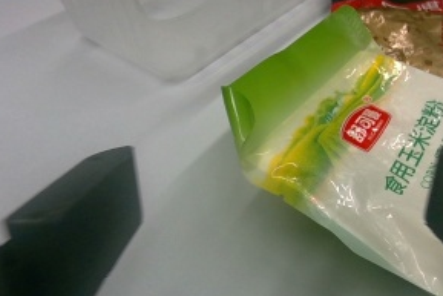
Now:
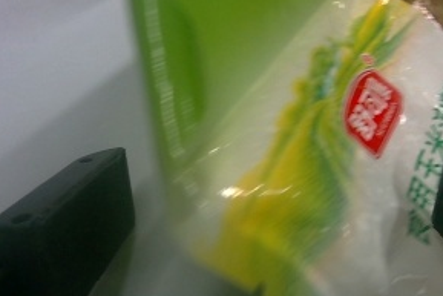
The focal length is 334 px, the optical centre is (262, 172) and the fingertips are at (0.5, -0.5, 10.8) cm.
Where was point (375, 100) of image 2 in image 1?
[367, 120]
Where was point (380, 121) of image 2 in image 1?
[371, 132]
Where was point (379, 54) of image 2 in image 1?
[375, 95]
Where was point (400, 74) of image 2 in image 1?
[391, 103]
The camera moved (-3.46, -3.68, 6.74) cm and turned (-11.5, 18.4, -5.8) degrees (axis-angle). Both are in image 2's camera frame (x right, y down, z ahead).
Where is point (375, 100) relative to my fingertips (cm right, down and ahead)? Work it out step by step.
Match in image 1: (367, 120)
Lens distortion: small
Without the rotation = (367, 120) rotated by (11.5, -18.4, 5.8) degrees = (267, 58)
Disparity in x = 267 - 375 = -108 px
Pixels from centre = 267 - 262 = 5 px
Depth = (focal length * move right - pixels from centre * move ahead) / disparity = (334 * (-3.46) - 5 * 6.74) / (-108) = (-1155.64 - 33.7) / (-108) = -1189.34 / (-108) = 11.0 cm
Right of the camera = (x - centre x) * depth / focal length = (375 - 262) * 11.0 / 334 = 3.7 cm
Down from the camera = (y - centre y) * depth / focal length = (100 - 172) * 11.0 / 334 = -2.4 cm
Offset = (right, down, depth) - fingertips = (3.7, -2.4, 11.0) - (0.5, -0.5, 10.8) = (3.2, -1.9, 0.2) cm
Would the fingertips close on that exact spot? maybe
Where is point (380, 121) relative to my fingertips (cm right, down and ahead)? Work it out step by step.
Match in image 1: (371, 132)
Lens distortion: small
Without the rotation = (371, 132) rotated by (11.5, -18.4, 5.8) degrees = (269, 71)
Disparity in x = 269 - 380 = -111 px
Pixels from centre = 269 - 262 = 7 px
Depth = (focal length * move right - pixels from centre * move ahead) / disparity = (334 * (-3.46) - 7 * 6.74) / (-111) = (-1155.64 - 47.18) / (-111) = -1202.82 / (-111) = 10.8 cm
Right of the camera = (x - centre x) * depth / focal length = (380 - 262) * 10.8 / 334 = 3.8 cm
Down from the camera = (y - centre y) * depth / focal length = (121 - 172) * 10.8 / 334 = -1.6 cm
Offset = (right, down, depth) - fingertips = (3.8, -1.6, 10.8) - (0.5, -0.5, 10.8) = (3.3, -1.1, 0.0) cm
Would the fingertips close on that exact spot? maybe
